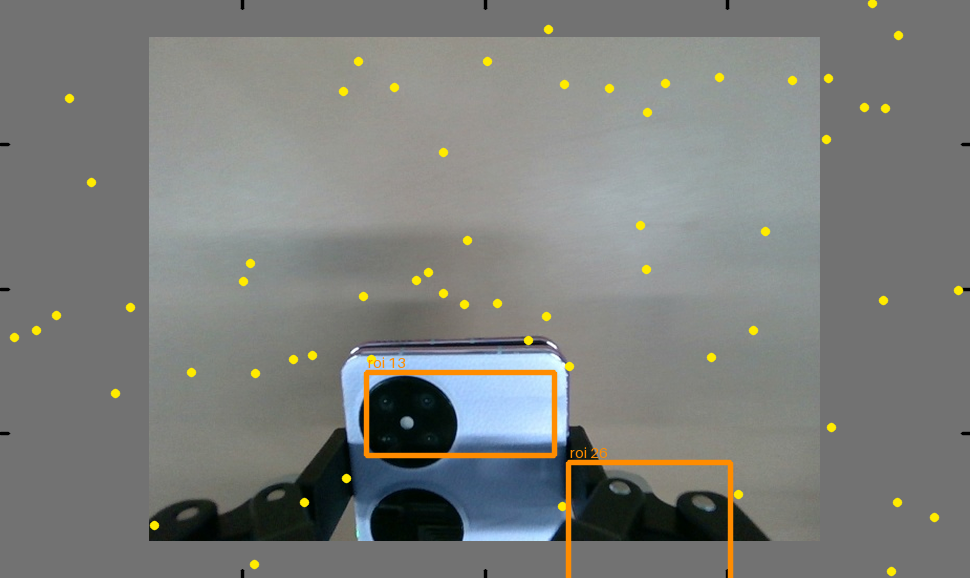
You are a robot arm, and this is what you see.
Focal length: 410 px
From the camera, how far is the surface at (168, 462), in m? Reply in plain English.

The distance from the camera to the surface at (168, 462) is 0.309m.

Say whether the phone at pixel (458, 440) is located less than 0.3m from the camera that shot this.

Yes.

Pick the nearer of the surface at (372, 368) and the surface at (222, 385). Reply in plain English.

Comparing how far the surface at (372, 368) and the surface at (222, 385) are from the camera, the nearer is the surface at (372, 368).

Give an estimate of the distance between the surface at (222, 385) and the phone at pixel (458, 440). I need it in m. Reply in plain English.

The direct distance between the surface at (222, 385) and the phone at pixel (458, 440) works out to 0.253m.

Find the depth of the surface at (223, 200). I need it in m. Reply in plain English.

Measured from the camera, the surface at (223, 200) is 0.279m away.

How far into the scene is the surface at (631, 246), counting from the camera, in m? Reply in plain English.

The distance from the camera to the surface at (631, 246) comes out to 0.268m.

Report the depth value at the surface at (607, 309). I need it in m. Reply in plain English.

The depth of the surface at (607, 309) is 0.276m.

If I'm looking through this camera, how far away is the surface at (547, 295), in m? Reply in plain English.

The camera is separated from the surface at (547, 295) by 0.277m.

